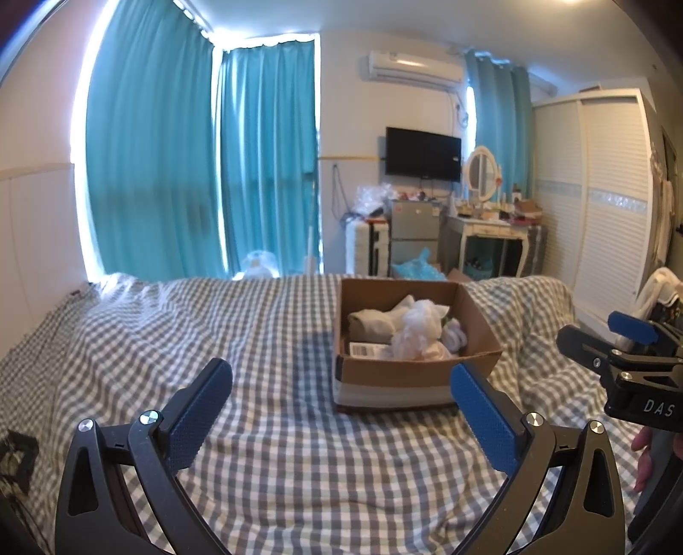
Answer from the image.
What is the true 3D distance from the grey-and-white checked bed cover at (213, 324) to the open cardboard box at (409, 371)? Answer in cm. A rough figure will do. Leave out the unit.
40
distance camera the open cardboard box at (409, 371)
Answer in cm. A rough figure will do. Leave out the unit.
28
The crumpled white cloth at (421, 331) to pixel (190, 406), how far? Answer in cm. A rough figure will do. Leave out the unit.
29
